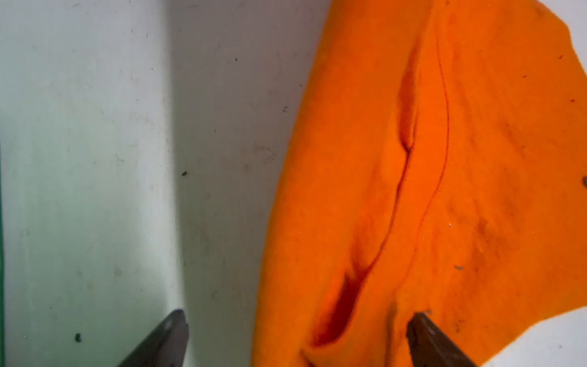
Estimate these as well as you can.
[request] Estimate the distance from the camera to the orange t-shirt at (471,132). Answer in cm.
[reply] 12.9 centimeters.
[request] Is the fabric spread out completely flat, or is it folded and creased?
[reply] It is folded and creased.
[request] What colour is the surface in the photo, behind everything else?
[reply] The surface is white or pale grey.
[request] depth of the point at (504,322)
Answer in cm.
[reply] 12.0 centimeters.
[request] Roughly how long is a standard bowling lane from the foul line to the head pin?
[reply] About 60 feet (18 metres).
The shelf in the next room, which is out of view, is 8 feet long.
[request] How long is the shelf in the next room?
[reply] The shelf in the next room is 8 feet long.
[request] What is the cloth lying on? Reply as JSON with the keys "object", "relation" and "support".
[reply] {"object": "cloth", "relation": "on", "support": "pale flat surface"}
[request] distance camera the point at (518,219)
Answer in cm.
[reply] 12.2 centimeters.
